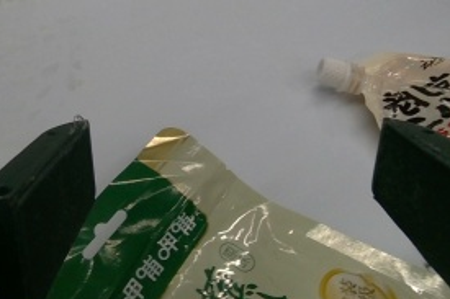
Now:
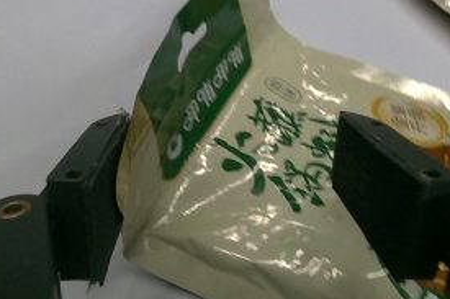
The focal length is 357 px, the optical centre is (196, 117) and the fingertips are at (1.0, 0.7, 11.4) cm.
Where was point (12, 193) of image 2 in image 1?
out of view
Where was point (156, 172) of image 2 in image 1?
out of view
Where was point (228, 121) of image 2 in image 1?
[173, 297]
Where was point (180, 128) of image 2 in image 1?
out of view
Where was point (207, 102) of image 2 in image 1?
[151, 276]
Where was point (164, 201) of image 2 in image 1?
out of view
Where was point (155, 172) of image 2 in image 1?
out of view
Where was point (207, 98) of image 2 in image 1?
[151, 273]
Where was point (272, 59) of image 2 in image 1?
[230, 219]
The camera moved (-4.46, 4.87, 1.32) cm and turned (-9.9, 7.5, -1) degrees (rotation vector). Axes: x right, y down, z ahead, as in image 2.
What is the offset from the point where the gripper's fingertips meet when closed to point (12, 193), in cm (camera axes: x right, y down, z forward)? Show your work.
In image 1: out of view, so can't triangulate
Depth: about 13.4 cm
Right of the camera = (x - centre x) * depth / focal length = (12 - 196) * 13.4 / 357 = -6.9 cm
Down from the camera = (y - centre y) * depth / focal length = (193 - 117) * 13.4 / 357 = 2.9 cm
Offset = (right, down, depth) - fingertips = (-6.9, 2.9, 13.4) - (1.0, 0.7, 11.4) = (-7.9, 2.2, 2.0) cm
Would the fingertips close on that exact spot? no
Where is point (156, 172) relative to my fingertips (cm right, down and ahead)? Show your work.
In image 1: out of view, so can't triangulate
Depth: about 11.3 cm
Right of the camera = (x - centre x) * depth / focal length = (156 - 196) * 11.3 / 357 = -1.3 cm
Down from the camera = (y - centre y) * depth / focal length = (172 - 117) * 11.3 / 357 = 1.7 cm
Offset = (right, down, depth) - fingertips = (-1.3, 1.7, 11.3) - (1.0, 0.7, 11.4) = (-2.3, 1.0, -0.1) cm
Would the fingertips close on that exact spot? maybe
